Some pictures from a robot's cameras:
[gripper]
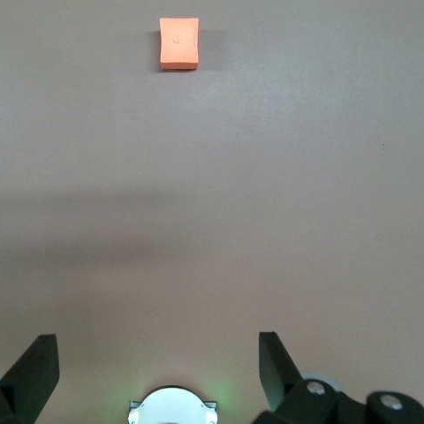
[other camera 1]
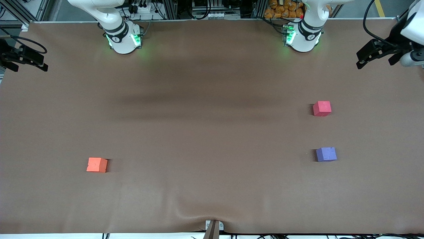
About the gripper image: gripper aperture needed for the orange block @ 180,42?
6.0 cm
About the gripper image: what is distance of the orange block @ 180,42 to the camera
53.4 cm
